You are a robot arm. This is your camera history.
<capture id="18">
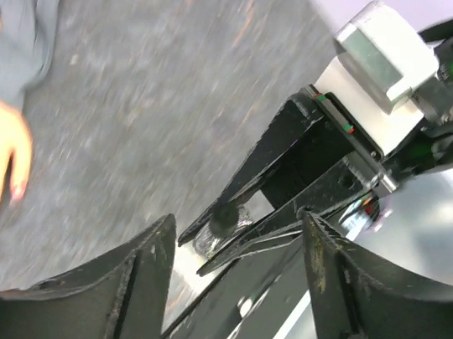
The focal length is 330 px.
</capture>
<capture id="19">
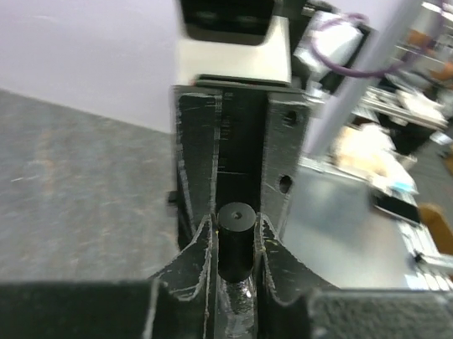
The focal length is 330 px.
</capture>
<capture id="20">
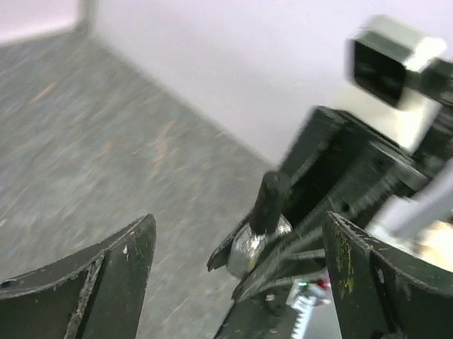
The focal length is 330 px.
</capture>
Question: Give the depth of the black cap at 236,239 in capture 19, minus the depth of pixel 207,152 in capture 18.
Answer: -37.7 cm

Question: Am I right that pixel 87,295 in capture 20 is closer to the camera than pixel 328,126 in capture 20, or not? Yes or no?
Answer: yes

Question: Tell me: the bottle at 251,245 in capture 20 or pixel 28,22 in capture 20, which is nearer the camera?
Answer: the bottle at 251,245 in capture 20

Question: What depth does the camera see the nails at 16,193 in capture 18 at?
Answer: about 37.1 cm

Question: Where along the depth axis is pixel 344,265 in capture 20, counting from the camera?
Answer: about 11.4 cm

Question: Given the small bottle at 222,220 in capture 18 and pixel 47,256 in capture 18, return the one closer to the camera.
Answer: the small bottle at 222,220 in capture 18

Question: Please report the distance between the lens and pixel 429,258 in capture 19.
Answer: about 71.1 cm

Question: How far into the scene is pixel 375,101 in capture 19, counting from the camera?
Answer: about 123.9 cm

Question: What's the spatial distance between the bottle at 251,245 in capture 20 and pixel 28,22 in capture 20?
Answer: about 85.9 cm

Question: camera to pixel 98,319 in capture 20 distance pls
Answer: about 9.1 cm

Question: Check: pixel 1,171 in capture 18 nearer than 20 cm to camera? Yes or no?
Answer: no

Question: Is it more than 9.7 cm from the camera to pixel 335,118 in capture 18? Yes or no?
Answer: yes

